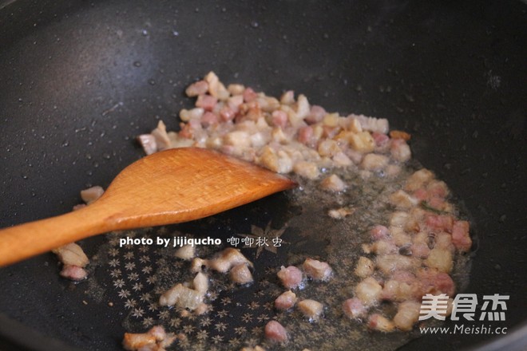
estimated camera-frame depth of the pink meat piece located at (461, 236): 41.3 cm
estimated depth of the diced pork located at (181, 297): 39.4 cm
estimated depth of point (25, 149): 43.0 cm
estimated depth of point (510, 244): 39.7 cm
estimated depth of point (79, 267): 40.4 cm
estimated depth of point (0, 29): 41.3 cm
